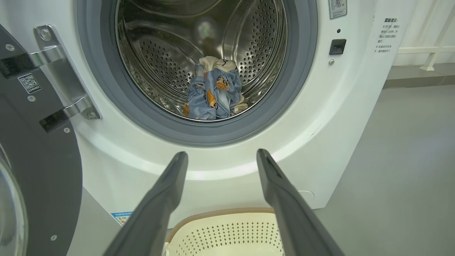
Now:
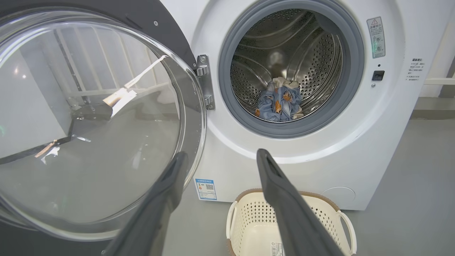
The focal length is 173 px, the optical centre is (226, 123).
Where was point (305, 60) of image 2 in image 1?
[243, 31]
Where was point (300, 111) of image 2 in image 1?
[243, 101]
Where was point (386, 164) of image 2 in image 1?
[345, 158]
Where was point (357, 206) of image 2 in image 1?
[317, 205]
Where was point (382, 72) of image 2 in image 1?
[343, 41]
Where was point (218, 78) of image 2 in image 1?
[87, 65]
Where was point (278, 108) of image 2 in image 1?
[212, 101]
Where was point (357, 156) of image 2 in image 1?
[313, 154]
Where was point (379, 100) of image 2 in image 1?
[338, 81]
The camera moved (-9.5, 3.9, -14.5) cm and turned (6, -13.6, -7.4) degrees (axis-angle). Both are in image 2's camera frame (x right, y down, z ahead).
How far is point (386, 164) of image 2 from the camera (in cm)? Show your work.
Same point in image 1: (345, 158)
Lens distortion: too large to triangulate
Depth: about 42.7 cm
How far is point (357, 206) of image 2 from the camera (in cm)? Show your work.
Same point in image 1: (317, 205)
Lens distortion: too large to triangulate
Depth: about 51.3 cm
